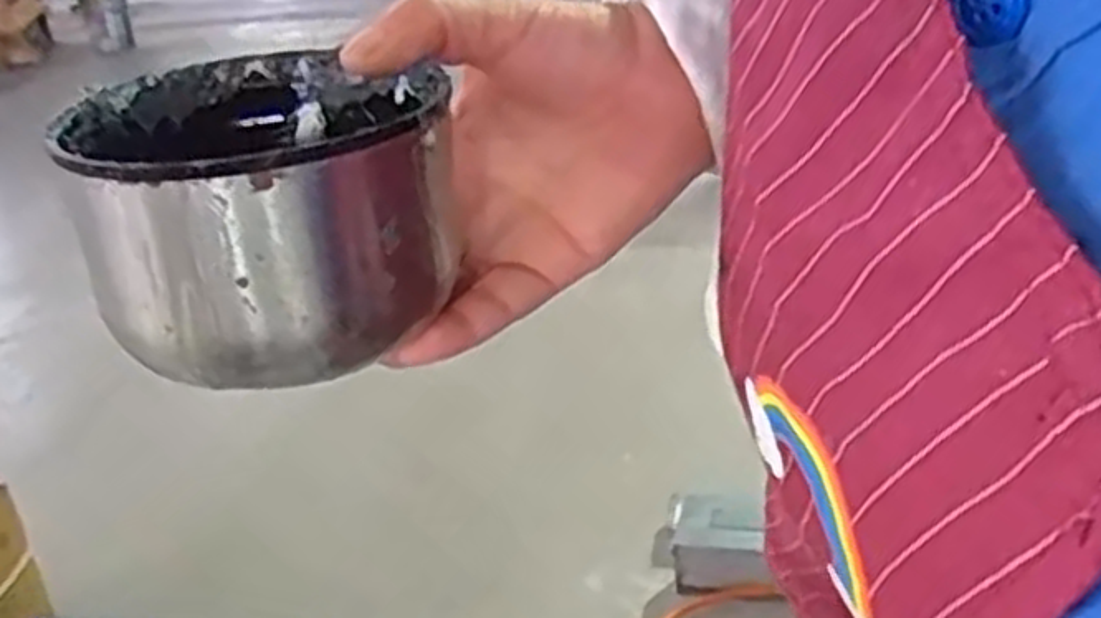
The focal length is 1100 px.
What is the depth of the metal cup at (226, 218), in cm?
30.1
